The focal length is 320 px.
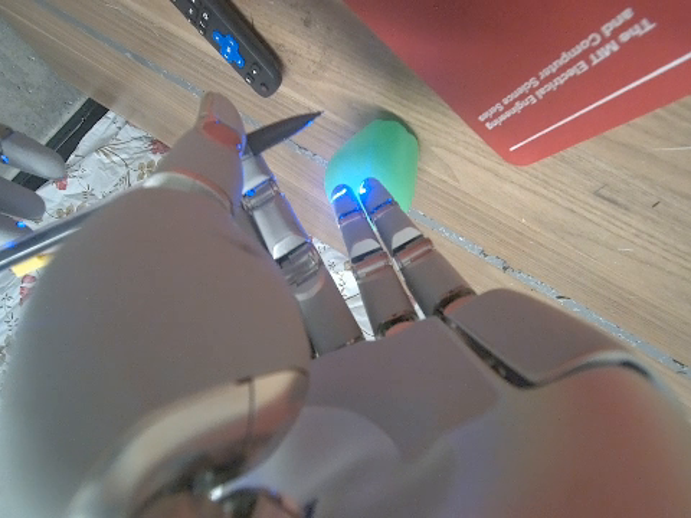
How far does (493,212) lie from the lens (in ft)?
0.90

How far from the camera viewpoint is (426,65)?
0.15 meters

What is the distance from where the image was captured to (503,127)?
158mm

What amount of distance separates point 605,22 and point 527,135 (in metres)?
0.05

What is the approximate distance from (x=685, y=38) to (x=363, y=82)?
0.17 meters

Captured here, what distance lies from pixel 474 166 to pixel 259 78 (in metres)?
0.18

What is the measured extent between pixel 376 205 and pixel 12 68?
0.83 m

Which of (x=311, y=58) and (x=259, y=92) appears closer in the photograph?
(x=311, y=58)

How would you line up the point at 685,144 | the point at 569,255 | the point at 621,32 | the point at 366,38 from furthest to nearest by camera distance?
the point at 569,255
the point at 366,38
the point at 685,144
the point at 621,32

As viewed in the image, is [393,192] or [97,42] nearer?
[393,192]

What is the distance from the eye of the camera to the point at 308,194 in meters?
0.46

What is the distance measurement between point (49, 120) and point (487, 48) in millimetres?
907

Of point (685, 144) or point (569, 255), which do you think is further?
point (569, 255)

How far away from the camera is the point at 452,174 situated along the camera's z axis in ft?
0.86

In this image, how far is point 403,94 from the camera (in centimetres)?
22.5

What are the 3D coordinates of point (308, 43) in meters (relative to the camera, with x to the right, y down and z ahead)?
(-0.027, -0.142, 0.234)

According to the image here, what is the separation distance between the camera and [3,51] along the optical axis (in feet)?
1.89

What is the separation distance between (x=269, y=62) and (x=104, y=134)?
632mm

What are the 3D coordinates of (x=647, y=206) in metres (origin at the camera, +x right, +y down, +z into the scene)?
(0.177, -0.028, 0.194)

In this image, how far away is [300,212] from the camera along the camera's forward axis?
539 millimetres

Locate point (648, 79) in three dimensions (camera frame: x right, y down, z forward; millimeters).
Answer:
(103, -56, 114)

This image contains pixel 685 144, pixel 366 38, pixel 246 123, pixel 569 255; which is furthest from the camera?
pixel 246 123

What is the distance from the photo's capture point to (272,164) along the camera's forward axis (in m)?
0.44
